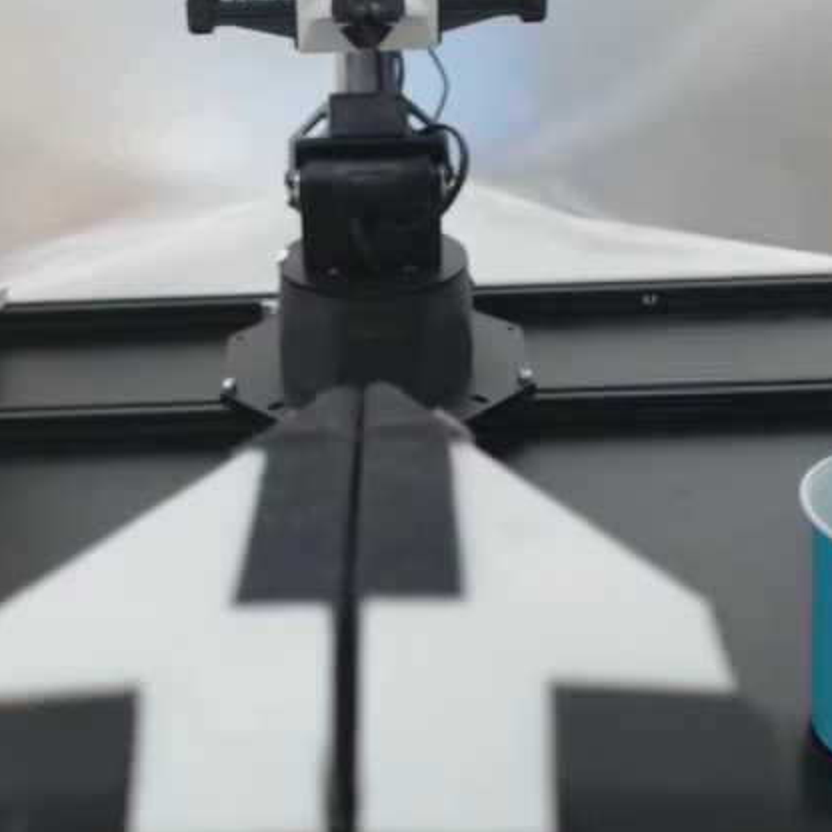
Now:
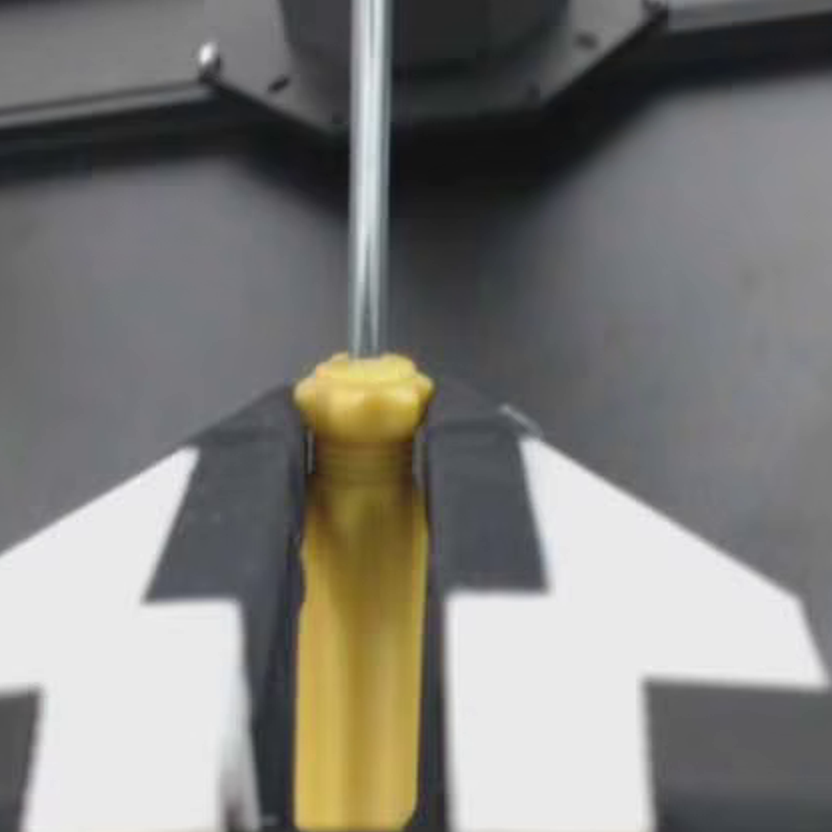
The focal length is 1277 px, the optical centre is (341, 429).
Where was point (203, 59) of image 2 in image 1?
[224, 386]
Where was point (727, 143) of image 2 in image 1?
[569, 470]
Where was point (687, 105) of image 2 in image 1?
[545, 446]
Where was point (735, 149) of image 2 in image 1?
[574, 474]
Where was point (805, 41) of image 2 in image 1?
[626, 416]
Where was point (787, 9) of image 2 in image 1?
[614, 394]
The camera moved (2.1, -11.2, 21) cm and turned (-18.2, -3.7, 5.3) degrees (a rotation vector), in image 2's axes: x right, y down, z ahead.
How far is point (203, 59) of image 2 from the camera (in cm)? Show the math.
Match in image 1: (224, 386)
Lens distortion: small
Without the rotation = (224, 386) rotated by (18.2, 3.7, -5.3) degrees = (279, -29)
Parallax in y = -29 - 59 = -88 px
Pixels from centre = -29 - 429 = -458 px
Depth = (focal length * move down - pixels from centre * move ahead) / parallax = (1277 * (-11.2) - (-458) * 21) / (-88) = (-14302.4 - (-9618)) / (-88) = -4684.4 / (-88) = 53.2 cm
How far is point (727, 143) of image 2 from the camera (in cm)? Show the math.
Match in image 1: (569, 470)
Lens distortion: small
Without the rotation = (569, 470) rotated by (18.2, 3.7, -5.3) degrees = (651, 25)
Parallax in y = 25 - 143 = -118 px
Pixels from centre = 25 - 429 = -404 px
Depth = (focal length * move down - pixels from centre * move ahead) / parallax = (1277 * (-11.2) - (-404) * 21) / (-118) = (-14302.4 - (-8484)) / (-118) = -5818.4 / (-118) = 49.3 cm
